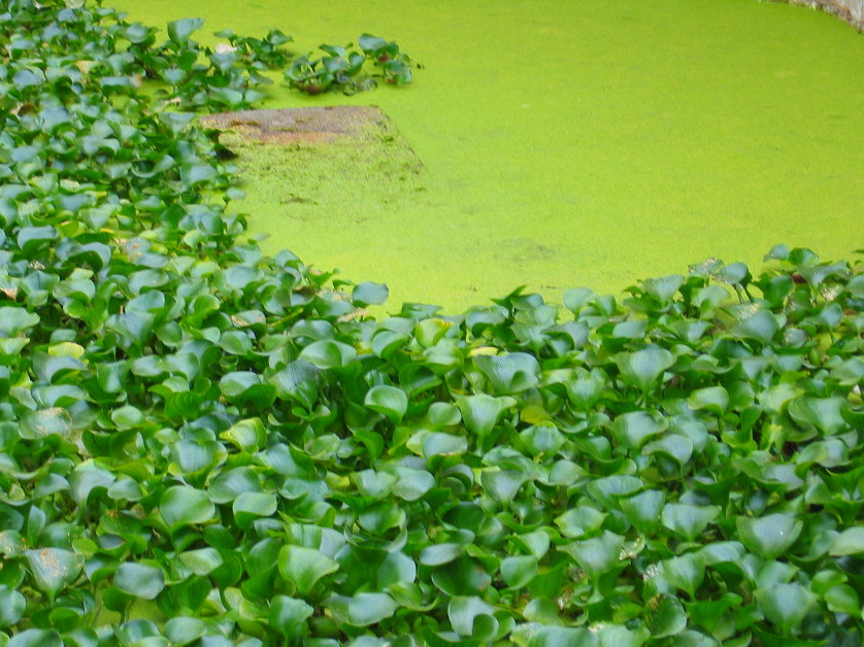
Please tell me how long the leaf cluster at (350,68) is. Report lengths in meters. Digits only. 0.29
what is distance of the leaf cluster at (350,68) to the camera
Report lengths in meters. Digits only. 4.06
